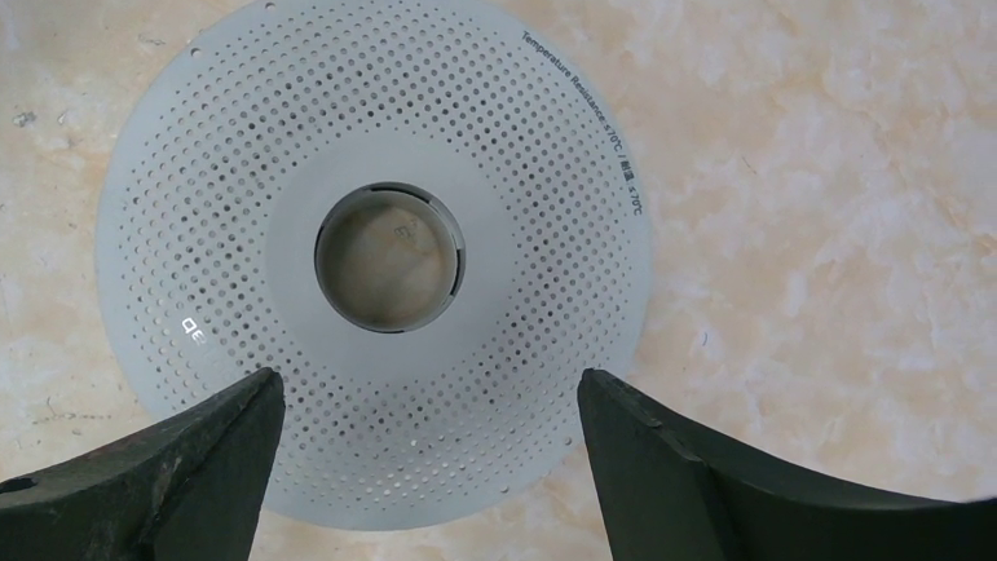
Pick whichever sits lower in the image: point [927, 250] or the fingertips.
The fingertips are lower in the image.
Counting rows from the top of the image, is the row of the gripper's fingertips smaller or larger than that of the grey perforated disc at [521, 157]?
The row number is larger for the gripper's fingertips.
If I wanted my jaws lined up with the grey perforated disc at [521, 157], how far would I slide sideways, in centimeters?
My estimate is 3.1 cm right.
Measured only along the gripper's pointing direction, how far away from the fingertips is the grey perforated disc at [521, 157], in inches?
Approx. 3.7 in.
